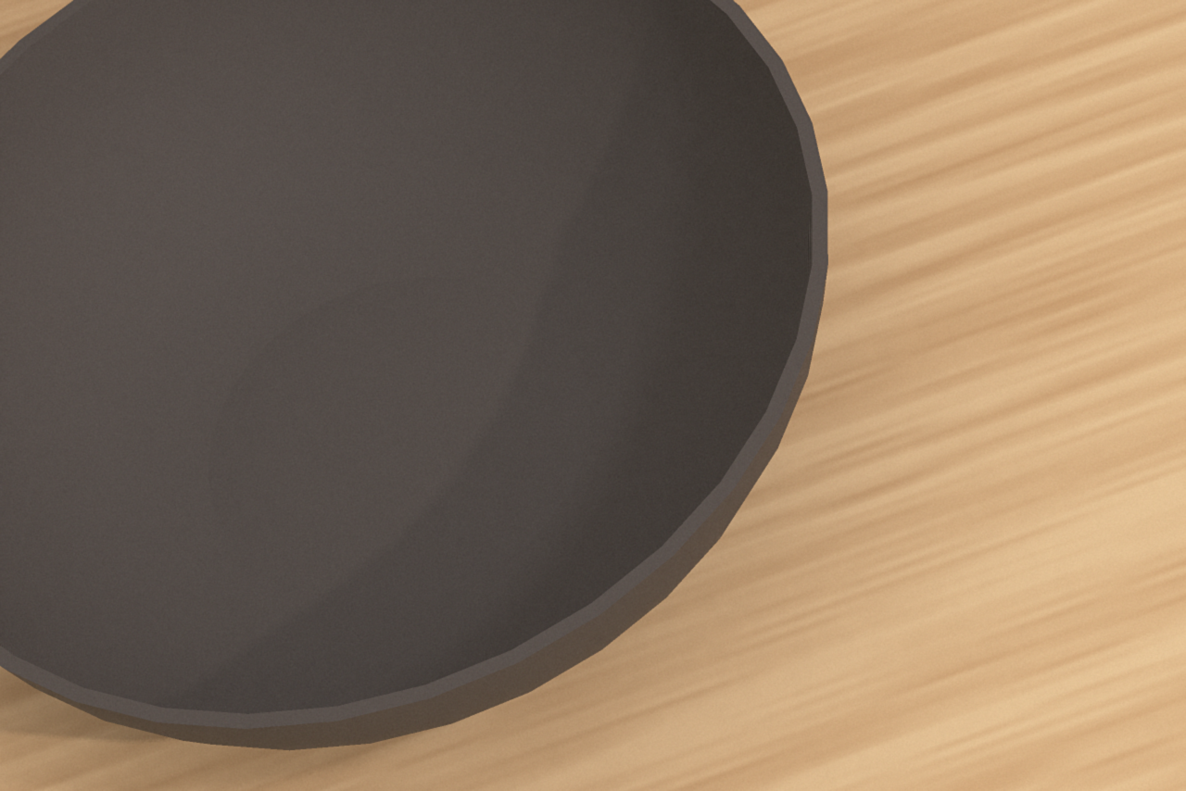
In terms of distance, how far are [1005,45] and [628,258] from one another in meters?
0.091

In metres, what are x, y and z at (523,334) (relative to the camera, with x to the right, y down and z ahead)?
(-0.014, -0.012, 0.861)

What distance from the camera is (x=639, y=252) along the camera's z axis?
858mm

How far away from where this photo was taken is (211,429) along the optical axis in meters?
0.865

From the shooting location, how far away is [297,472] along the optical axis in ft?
2.804

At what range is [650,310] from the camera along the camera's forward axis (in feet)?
2.797

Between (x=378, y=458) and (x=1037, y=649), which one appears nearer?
(x=1037, y=649)

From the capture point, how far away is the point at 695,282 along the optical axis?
2.775 ft

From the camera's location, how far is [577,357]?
2.806 feet

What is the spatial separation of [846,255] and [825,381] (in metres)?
0.030

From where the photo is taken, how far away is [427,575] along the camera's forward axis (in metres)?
0.834

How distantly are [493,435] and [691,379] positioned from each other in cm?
4.2

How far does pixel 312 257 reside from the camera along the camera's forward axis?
88.2 cm

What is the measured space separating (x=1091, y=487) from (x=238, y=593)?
0.544ft

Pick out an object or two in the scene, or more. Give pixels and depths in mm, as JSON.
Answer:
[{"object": "bowl", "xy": [382, 345], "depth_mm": 868}]

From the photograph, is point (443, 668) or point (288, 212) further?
point (288, 212)

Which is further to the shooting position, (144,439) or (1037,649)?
(144,439)

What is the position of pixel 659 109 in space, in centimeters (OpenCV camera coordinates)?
(1.3, -5.6, 85.5)
